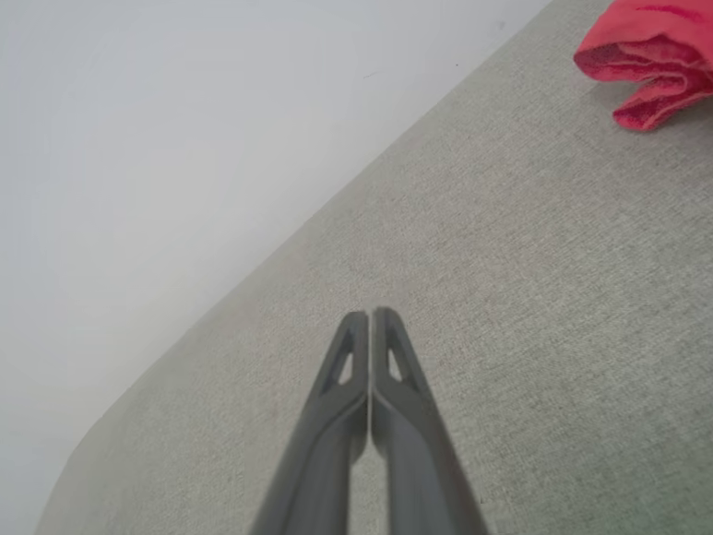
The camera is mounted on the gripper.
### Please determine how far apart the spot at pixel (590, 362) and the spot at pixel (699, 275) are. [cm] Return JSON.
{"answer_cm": 4.7}

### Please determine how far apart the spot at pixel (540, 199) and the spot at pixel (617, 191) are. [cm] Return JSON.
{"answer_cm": 3.6}

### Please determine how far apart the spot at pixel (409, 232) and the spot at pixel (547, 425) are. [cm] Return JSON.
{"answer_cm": 14.8}

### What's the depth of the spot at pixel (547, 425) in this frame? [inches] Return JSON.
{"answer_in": 6.5}

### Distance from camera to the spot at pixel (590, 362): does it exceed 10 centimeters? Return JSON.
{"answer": true}

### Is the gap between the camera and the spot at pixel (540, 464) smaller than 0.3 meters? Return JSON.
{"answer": true}

